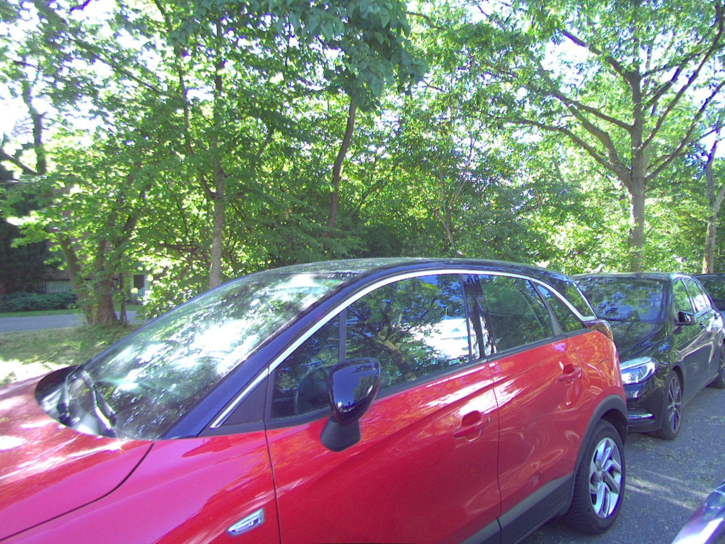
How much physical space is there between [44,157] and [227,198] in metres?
6.67

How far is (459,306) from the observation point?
389 cm

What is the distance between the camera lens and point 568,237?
13.0 metres

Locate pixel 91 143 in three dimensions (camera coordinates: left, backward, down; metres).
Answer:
(5.13, -8.54, -2.34)

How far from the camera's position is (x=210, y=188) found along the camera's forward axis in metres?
6.09

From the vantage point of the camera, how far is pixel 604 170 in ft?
85.6

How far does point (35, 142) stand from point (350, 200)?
744 cm

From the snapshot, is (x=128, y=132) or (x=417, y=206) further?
(x=417, y=206)

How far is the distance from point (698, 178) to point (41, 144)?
2946 cm

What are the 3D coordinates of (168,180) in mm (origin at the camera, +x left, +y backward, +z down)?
(3967, -9241, -1810)

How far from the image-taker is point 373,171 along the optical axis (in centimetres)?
1076

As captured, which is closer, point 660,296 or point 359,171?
point 660,296

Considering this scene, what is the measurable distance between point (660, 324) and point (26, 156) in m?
13.2

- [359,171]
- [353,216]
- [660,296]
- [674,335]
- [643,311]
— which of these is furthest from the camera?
[359,171]

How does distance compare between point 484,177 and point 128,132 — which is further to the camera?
point 484,177

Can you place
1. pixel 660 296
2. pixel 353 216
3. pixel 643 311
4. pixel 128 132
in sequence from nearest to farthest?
pixel 128 132 → pixel 643 311 → pixel 660 296 → pixel 353 216

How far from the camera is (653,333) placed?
165 inches

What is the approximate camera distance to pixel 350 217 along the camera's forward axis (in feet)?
33.2

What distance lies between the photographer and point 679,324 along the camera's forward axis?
4587 mm

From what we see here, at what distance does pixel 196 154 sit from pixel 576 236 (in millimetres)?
10750

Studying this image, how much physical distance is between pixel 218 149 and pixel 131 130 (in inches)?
45.9

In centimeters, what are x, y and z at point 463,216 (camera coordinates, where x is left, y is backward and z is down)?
(-192, -847, -102)

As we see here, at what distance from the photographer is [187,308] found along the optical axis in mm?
2241
